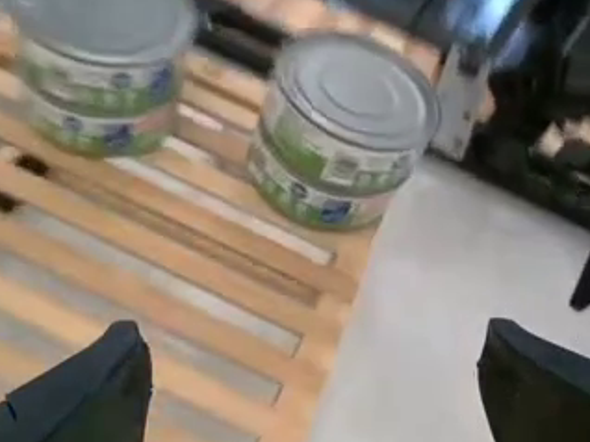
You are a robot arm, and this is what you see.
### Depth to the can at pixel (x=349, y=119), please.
10.6 in

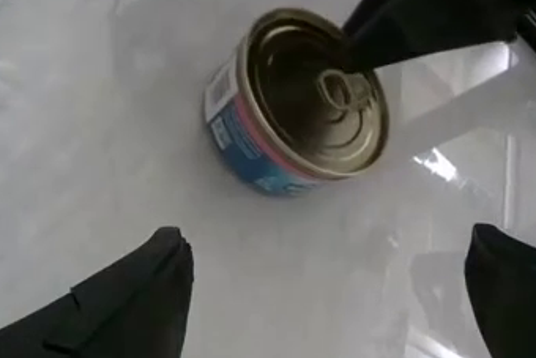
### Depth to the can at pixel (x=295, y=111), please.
8.7 in

